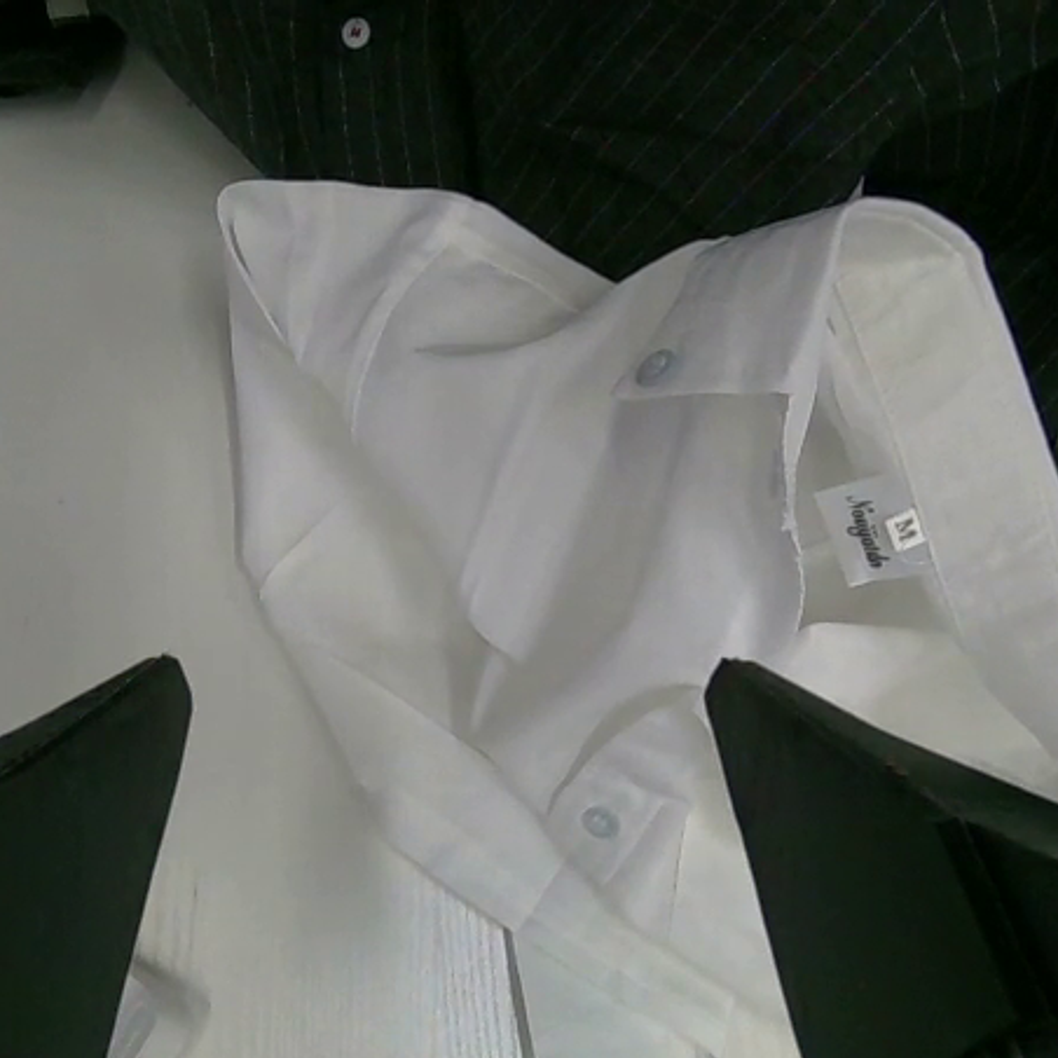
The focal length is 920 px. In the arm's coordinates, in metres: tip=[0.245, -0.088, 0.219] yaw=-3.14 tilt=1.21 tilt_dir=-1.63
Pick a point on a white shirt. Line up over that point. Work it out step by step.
White shirt: pixel (532, 478)
Spot straight below the gripper: (367, 805)
Offset right in the image ~ 0.041 m
Offset up in the image ~ 0.092 m
Image right, in the arm's axes = (cos(yaw), sin(yaw)) = (cos(-3.14), sin(-3.14)) = (-1.000, -0.002)
Image up, in the arm's axes = (-sin(yaw), cos(yaw)) = (0.002, -1.000)
Move = offset right * image right + offset up * image up = 0.041 * (-1.000, -0.002) + 0.092 * (0.002, -1.000) = (-0.041, -0.092) m
New position = tip + move = (0.245, -0.088) + (-0.041, -0.092) = (0.204, -0.180) m
Length of the move = sqrt((-0.041)**2 + (-0.092)**2) = 0.101 m
Lined up to begin with (within 0.02 m)? 0.101 >= 0.02, so no
